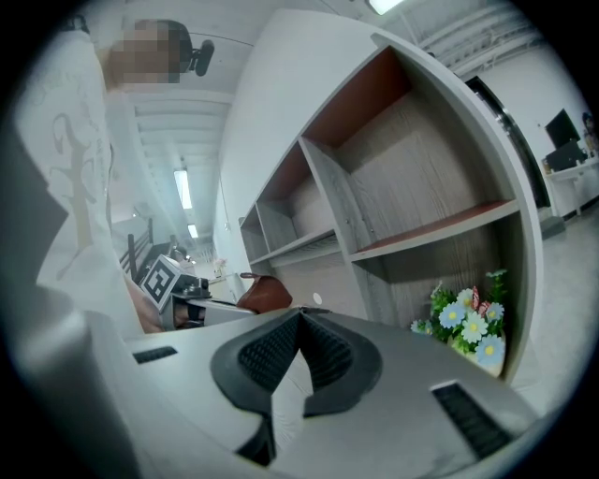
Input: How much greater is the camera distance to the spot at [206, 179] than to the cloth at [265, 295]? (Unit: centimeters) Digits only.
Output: 210.1
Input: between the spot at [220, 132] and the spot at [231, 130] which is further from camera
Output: spot at [220, 132]
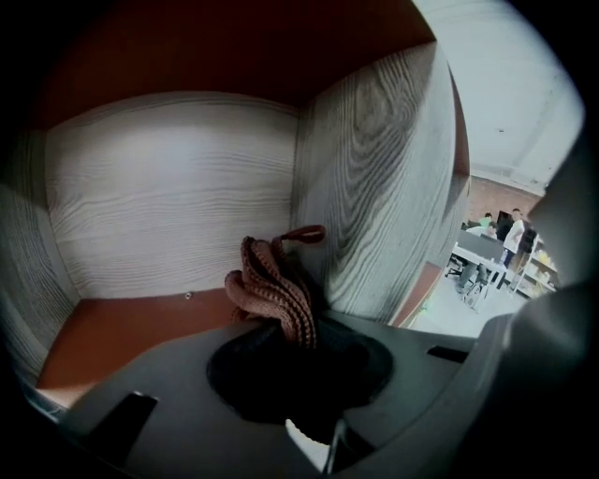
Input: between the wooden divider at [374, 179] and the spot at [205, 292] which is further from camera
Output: spot at [205, 292]
